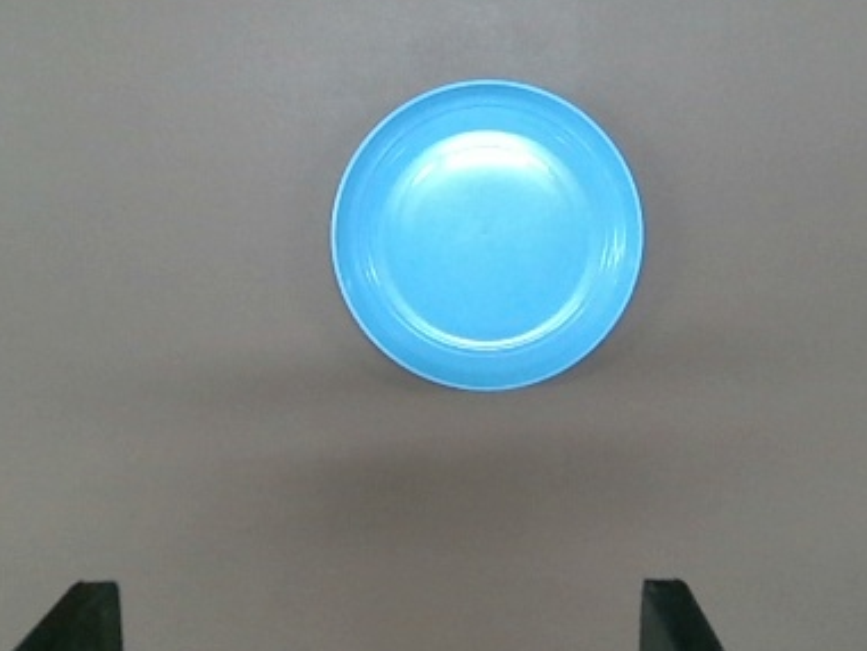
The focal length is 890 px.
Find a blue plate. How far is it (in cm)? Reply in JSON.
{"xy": [485, 217], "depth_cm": 57.7}
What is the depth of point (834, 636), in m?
0.61
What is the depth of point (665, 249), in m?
0.58
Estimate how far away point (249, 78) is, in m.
0.58
